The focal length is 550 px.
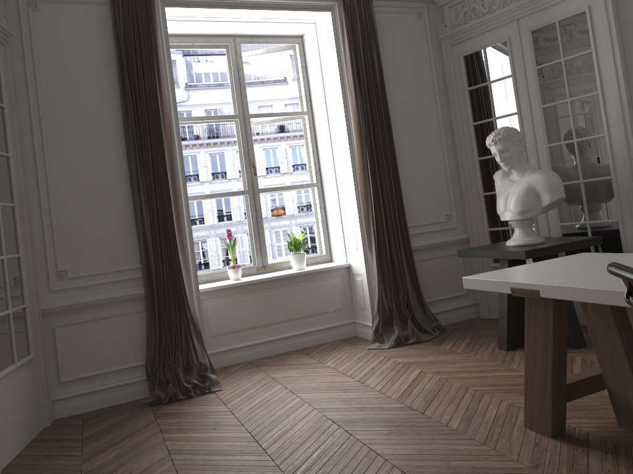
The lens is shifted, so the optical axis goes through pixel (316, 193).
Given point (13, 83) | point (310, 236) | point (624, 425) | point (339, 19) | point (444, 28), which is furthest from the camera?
point (310, 236)

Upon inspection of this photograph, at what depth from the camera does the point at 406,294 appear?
481 centimetres

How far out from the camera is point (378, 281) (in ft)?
15.5

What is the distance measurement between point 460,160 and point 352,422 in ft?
9.72

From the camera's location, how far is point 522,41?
15.4ft

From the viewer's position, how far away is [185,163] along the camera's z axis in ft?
25.9

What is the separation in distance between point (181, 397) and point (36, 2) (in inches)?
121

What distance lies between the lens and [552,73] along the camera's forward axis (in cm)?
451

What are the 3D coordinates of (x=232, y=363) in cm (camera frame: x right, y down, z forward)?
(-72, 147, 469)

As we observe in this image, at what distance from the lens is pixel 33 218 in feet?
12.8

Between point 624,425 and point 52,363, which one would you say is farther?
point 52,363

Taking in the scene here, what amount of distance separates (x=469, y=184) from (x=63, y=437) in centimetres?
387

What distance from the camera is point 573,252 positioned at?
14.7ft

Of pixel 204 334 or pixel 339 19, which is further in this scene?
pixel 339 19

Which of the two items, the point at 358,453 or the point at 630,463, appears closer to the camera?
the point at 630,463

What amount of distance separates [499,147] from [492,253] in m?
0.81

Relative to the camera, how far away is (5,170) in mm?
3573

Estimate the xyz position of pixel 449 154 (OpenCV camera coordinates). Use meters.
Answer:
(1.31, -0.37, 5.35)

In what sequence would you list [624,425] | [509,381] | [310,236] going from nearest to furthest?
[624,425], [509,381], [310,236]

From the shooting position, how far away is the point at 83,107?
4100 mm

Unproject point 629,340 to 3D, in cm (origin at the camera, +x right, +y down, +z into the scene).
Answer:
(145, 69, 253)

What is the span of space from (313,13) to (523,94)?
201 cm

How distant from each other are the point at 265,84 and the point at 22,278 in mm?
5377
